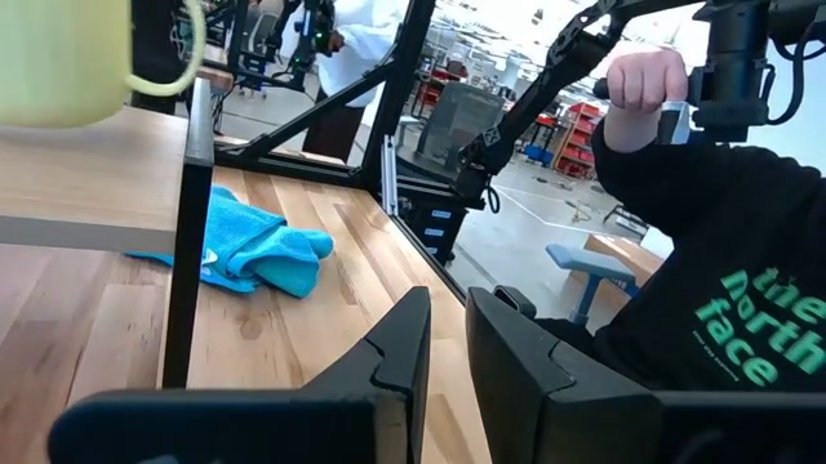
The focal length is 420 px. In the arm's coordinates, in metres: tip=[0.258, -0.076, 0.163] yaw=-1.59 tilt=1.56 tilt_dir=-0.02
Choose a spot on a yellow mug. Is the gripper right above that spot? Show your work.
Yellow mug: at (67, 77)
Going straight down, the gripper lands: below the picture
Offset right in the picture ~ -0.179 m
Offset up in the picture ~ 0.106 m
Picture right, in the arm's axes = (cos(yaw), sin(yaw)) = (cos(-1.59), sin(-1.59)) = (-0.019, -1.000)
Picture up, in the arm's axes = (-sin(yaw), cos(yaw)) = (1.000, -0.019)
Move = offset right * picture right + offset up * picture up = -0.179 * (-0.019, -1.000) + 0.106 * (1.000, -0.019) = (0.109, 0.177) m
New position = tip + move = (0.258, -0.076) + (0.109, 0.177) = (0.367, 0.101) m
Length of the move = sqrt(0.109**2 + 0.177**2) = 0.208 m
Lined up (within 0.02 m)? 0.208 >= 0.02, so no
